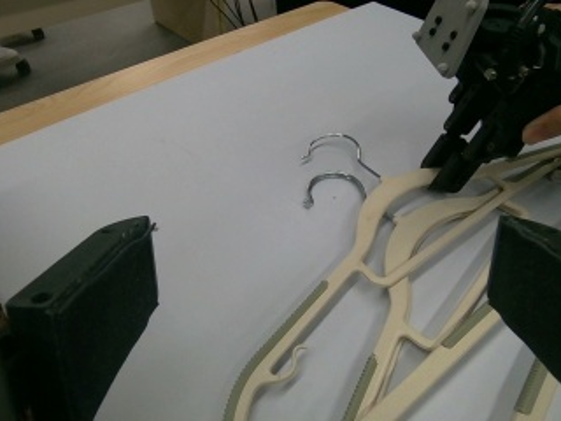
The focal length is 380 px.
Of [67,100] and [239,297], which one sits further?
[67,100]

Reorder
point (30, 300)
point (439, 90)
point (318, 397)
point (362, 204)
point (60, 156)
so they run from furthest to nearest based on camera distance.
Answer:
point (439, 90)
point (60, 156)
point (362, 204)
point (318, 397)
point (30, 300)

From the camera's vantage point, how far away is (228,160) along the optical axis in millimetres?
346

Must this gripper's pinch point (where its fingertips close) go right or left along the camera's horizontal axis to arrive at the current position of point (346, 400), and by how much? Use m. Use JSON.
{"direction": "right", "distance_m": 0.026}

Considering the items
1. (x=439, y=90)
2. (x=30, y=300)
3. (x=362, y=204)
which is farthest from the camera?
(x=439, y=90)

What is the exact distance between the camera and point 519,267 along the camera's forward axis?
0.271 feet

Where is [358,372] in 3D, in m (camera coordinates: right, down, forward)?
(0.046, 0.095, 0.221)

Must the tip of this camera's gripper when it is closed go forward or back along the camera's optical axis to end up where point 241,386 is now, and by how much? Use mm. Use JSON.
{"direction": "forward", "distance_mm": 100}

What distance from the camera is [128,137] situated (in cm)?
36.6

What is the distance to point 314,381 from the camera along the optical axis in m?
0.217

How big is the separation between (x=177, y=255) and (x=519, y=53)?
25.4 cm

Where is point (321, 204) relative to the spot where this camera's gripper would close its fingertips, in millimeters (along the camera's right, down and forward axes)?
(23, -12, 197)

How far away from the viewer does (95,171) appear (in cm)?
33.3

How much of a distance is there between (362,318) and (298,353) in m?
0.047

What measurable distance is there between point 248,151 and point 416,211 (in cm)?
15.8

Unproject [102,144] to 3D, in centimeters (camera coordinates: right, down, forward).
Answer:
(-16.8, -6.2, 35.8)

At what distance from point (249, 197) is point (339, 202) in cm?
7.4

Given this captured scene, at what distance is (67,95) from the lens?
1.474 ft

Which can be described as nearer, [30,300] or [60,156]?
[30,300]

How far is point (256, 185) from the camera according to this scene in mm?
325

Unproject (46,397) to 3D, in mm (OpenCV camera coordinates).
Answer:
(-38, 30, 62)

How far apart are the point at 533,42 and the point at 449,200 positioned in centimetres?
12.4

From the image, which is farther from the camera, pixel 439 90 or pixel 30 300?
pixel 439 90

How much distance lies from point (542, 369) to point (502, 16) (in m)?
0.205

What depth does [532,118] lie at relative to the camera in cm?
23.8

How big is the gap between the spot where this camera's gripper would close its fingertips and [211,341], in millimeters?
149

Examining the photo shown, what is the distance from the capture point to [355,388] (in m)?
0.215
